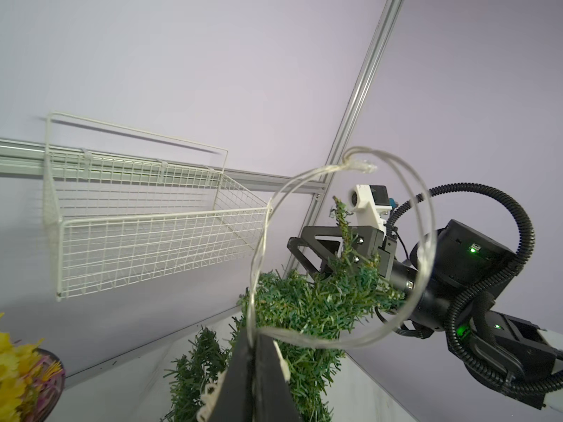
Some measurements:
> Checking: how far is the point at (246, 151) from my camera right now?
20.0 inches
> Work out how much farther the point at (426, 120) lies from the camera than the point at (488, 341) does.
15.0 inches
> In terms of distance from the camera, does the point at (261, 174) exceed the point at (12, 164)? (yes/no)
Yes
> Camera-to-point at (40, 229) range?
11.6 inches
> I want to know how far the point at (514, 379) is from the camera.
10.1 inches
> What distance is there between the point at (246, 151) and the point at (488, 341)?
17.7 inches
